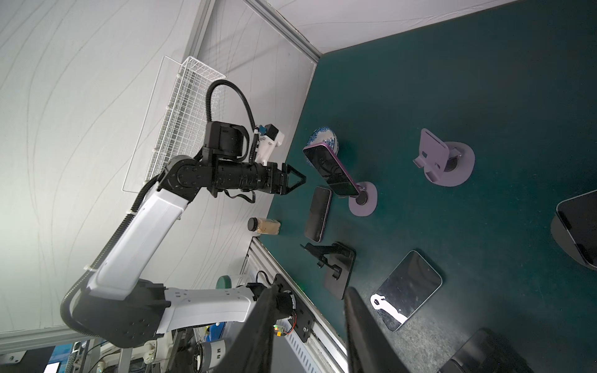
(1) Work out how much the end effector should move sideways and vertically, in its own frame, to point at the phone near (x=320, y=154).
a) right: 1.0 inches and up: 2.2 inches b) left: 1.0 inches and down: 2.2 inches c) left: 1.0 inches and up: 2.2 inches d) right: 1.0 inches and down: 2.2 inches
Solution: d)
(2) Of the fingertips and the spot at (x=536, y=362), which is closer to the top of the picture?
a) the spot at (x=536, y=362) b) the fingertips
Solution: b)
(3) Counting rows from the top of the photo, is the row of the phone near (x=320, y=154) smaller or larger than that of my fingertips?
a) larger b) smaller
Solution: b)
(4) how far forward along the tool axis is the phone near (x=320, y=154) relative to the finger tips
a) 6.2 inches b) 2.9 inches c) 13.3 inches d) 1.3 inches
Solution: c)
